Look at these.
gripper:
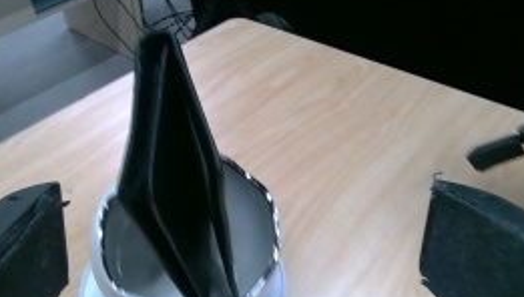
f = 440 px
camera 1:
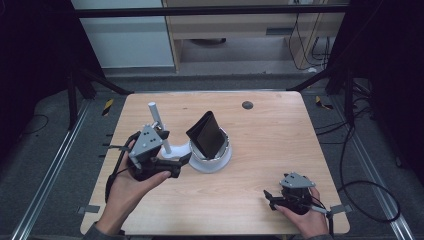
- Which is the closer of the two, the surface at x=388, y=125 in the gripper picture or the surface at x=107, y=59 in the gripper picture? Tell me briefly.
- The surface at x=388, y=125 in the gripper picture is nearer the lens.
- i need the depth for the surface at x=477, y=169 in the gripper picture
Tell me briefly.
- 17 in from the camera.
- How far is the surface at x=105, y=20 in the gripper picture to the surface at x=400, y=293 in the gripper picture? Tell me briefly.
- That's roughly 62 in.
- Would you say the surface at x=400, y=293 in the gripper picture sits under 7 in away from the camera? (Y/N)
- N.
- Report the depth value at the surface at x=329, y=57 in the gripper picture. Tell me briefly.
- About 25 in.
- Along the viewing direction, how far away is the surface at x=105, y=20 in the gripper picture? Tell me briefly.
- 64 in.
